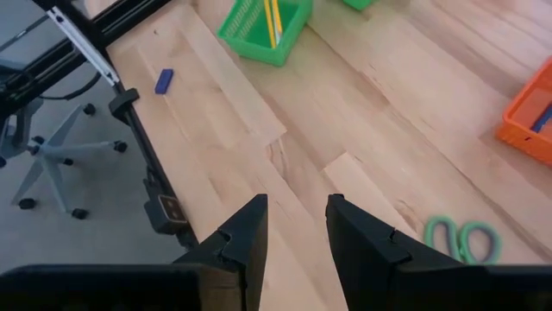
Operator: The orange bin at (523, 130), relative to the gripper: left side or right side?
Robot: The lateral correction needed for the orange bin at (523, 130) is to the right.
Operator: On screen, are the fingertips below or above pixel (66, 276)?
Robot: The fingertips appear above pixel (66, 276) in the photo.
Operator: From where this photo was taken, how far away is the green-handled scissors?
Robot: By my estimate, the green-handled scissors are 12.4 inches from the camera.
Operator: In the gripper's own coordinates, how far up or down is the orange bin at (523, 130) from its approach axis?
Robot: For the arm to point straight at the orange bin at (523, 130), its up/down shift in the gripper frame is 0.8 inches down.
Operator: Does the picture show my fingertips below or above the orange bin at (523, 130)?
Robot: The fingertips appear below the orange bin at (523, 130) in the picture.
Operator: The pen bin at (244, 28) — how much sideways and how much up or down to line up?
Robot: The alignment correction needed for the pen bin at (244, 28) in the tool frame is 2.5 inches left and 3.7 inches up.
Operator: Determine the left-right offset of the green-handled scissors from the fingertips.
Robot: Lining my fingers up with the green-handled scissors takes a sideways move of 7.8 inches right.
